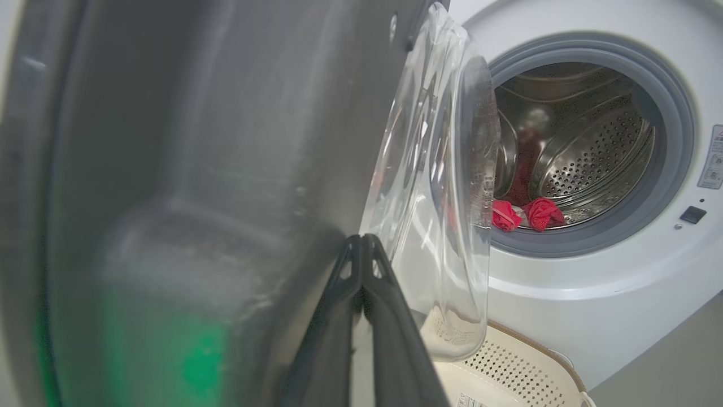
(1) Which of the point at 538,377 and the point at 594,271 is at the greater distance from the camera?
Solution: The point at 538,377 is the more distant one.
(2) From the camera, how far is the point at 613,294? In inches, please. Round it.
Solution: I'd estimate 17in.
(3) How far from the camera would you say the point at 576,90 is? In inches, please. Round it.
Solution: Close to 24in.
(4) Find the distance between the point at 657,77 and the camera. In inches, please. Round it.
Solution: Roughly 12in.
